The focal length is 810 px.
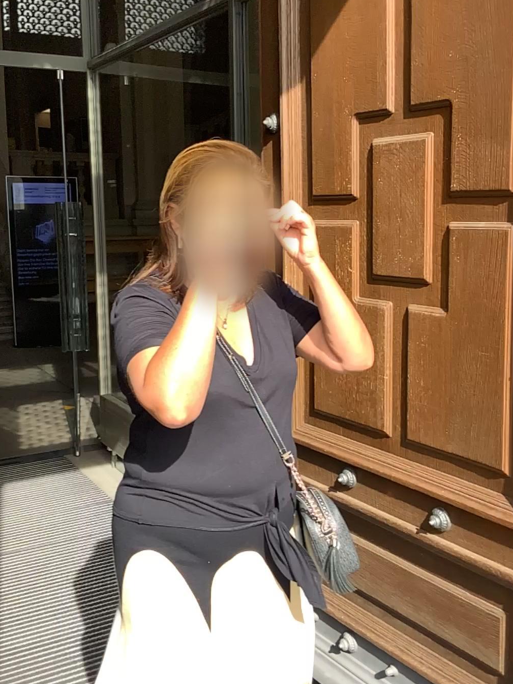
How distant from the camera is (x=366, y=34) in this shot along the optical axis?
2.12 metres

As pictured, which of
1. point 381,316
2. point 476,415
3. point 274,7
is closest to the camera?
point 476,415

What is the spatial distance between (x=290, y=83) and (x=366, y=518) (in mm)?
1309

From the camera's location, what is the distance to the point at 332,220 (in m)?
2.35

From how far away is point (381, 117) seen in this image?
2.12 metres

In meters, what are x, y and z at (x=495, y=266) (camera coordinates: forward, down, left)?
(1.84, -0.17, -0.55)

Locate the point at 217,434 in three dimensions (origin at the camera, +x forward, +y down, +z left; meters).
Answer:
(1.49, 0.17, 0.07)

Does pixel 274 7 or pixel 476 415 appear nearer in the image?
pixel 476 415

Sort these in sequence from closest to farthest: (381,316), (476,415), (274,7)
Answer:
(476,415), (381,316), (274,7)

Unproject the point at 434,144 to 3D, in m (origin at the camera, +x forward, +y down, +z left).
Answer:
(1.97, -0.49, -0.44)

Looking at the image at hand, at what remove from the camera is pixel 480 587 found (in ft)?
6.60

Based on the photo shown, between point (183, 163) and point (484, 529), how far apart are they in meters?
1.15

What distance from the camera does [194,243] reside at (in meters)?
1.36

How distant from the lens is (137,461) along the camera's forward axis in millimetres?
1557

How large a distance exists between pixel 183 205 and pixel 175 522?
1.87 feet

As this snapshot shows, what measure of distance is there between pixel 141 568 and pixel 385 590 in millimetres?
1012

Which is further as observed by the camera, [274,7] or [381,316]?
[274,7]

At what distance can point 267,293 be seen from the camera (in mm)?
1639

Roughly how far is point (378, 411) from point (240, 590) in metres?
0.86

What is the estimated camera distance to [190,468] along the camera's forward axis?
1.50 metres

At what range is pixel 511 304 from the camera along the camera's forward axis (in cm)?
181

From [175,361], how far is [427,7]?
3.83ft
